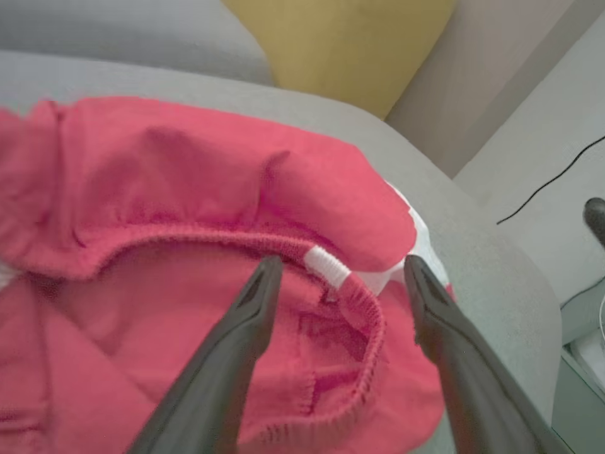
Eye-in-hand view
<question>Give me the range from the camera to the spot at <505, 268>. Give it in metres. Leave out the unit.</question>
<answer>0.366</answer>
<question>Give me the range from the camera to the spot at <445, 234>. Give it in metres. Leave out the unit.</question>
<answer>0.338</answer>
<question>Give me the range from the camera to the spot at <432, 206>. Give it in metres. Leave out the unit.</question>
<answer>0.380</answer>
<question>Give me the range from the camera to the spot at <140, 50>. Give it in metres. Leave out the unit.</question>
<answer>0.464</answer>
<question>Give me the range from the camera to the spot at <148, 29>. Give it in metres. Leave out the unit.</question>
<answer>0.468</answer>
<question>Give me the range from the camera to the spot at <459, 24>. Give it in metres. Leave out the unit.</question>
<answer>0.647</answer>
